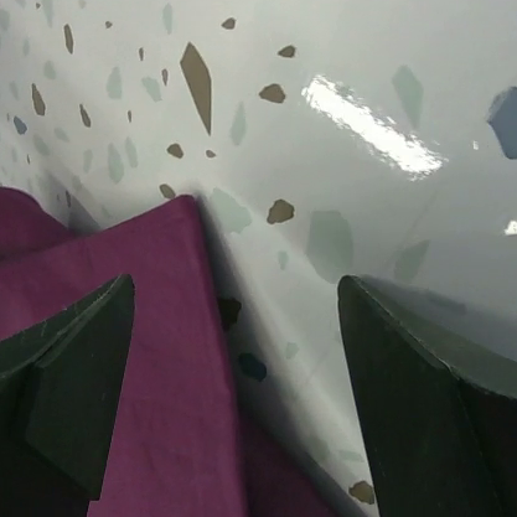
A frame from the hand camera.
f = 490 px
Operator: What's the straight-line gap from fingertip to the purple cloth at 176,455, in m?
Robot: 0.08m
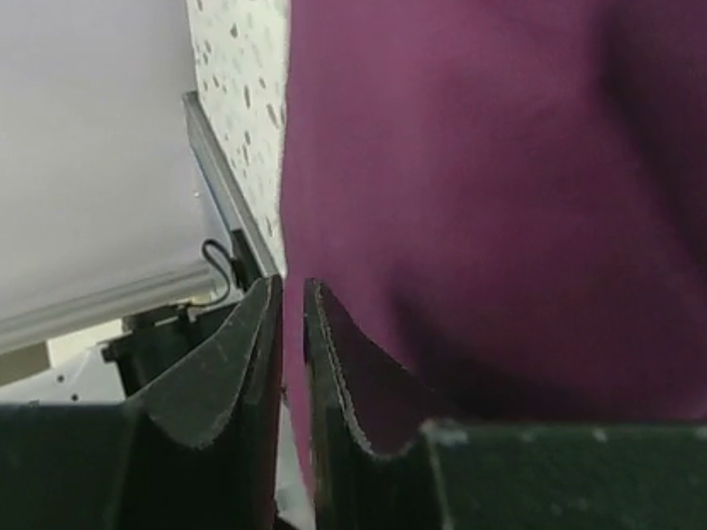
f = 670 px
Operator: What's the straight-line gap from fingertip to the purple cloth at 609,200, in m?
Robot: 0.07m
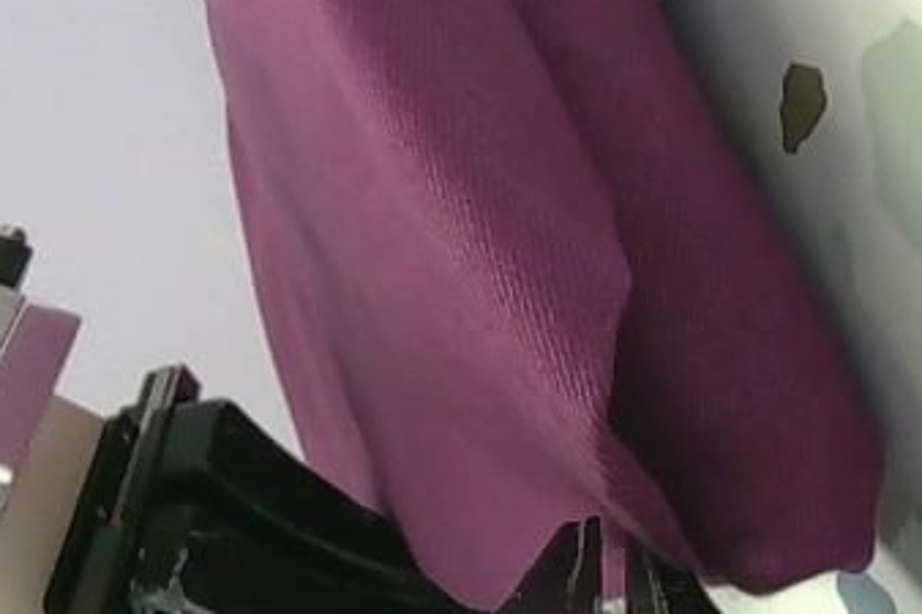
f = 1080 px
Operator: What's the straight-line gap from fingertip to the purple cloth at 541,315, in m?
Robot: 0.04m
